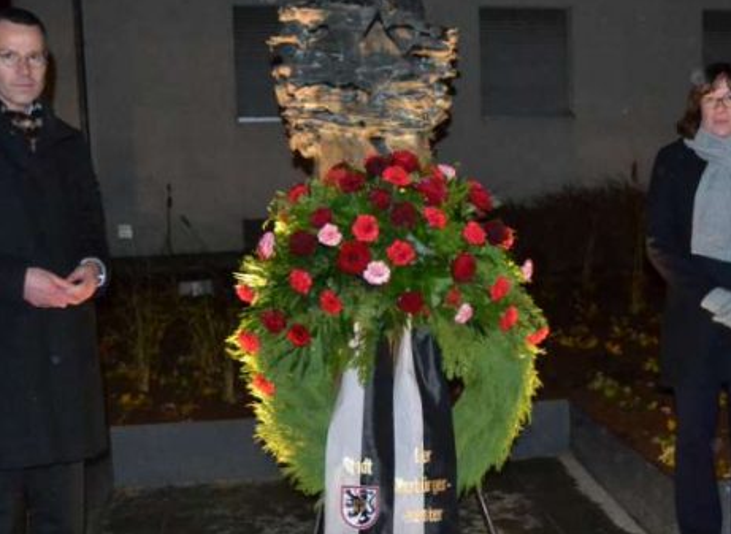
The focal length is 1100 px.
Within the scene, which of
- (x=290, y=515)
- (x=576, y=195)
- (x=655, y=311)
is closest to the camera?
(x=290, y=515)

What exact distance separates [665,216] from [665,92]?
11390 mm

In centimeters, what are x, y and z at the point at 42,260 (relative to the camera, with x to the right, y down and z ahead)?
(-108, -2, 373)

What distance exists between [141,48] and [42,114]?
10273 millimetres

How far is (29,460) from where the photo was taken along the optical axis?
3.67 m

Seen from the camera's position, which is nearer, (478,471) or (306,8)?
(478,471)

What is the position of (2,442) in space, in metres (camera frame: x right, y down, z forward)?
(-1.19, 0.58, 3.66)

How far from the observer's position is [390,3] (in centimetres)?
618

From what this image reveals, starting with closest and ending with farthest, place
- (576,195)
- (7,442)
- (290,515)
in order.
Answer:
1. (7,442)
2. (290,515)
3. (576,195)

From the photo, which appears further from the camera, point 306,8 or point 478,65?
point 478,65

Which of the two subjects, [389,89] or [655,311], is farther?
[655,311]

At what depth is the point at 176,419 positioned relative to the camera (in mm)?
6260

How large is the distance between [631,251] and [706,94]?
7.54m

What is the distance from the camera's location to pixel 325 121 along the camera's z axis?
615 centimetres

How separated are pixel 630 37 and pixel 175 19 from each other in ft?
19.7

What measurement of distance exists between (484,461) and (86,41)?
10.9 meters

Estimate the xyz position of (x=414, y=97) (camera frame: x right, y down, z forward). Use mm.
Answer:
(277, -949, 6178)

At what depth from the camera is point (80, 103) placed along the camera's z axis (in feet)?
43.8

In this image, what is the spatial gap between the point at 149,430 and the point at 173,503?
1.57 feet

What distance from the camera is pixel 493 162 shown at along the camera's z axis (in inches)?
571

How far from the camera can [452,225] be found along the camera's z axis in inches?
150

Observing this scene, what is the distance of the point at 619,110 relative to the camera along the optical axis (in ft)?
48.9

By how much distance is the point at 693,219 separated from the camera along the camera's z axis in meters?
4.18
